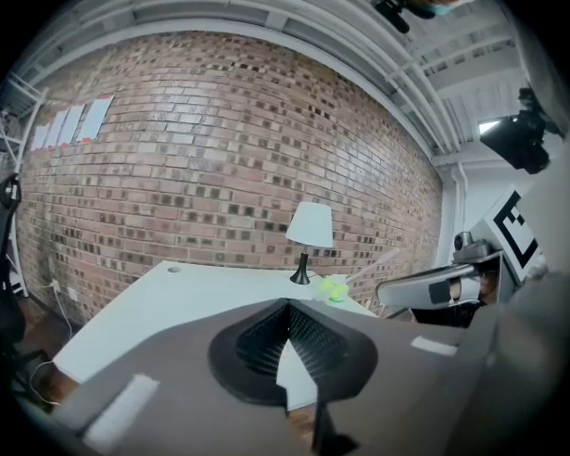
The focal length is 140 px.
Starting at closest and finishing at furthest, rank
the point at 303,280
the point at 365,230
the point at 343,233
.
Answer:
the point at 303,280
the point at 343,233
the point at 365,230

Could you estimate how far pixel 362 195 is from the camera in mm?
928

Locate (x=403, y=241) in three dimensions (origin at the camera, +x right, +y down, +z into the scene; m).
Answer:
(1.263, 0.140, 1.220)

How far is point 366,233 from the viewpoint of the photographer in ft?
3.193

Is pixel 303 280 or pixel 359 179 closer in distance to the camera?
pixel 303 280

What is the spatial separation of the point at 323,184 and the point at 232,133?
0.579 m

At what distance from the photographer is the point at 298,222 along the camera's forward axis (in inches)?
22.11

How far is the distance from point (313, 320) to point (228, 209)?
64.8cm

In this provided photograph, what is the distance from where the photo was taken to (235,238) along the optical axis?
25.89 inches

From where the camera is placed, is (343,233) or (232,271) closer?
(232,271)

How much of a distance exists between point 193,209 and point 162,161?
287 mm

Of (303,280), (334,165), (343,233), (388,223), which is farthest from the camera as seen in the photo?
(388,223)

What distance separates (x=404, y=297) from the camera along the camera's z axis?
0.110m

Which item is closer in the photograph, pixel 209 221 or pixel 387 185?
pixel 209 221

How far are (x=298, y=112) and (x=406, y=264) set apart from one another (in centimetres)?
186.2

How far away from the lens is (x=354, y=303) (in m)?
0.463

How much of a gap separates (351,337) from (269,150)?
2.550ft

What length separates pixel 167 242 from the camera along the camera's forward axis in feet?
1.778

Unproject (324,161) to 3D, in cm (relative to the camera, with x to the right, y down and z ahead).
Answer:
(24.3, -40.7, 79.2)

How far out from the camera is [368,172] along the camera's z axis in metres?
0.935

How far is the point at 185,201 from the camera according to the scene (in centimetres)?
56.0

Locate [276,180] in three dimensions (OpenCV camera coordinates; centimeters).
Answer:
(-4.3, -24.7, 70.0)

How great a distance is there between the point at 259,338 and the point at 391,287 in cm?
13.9
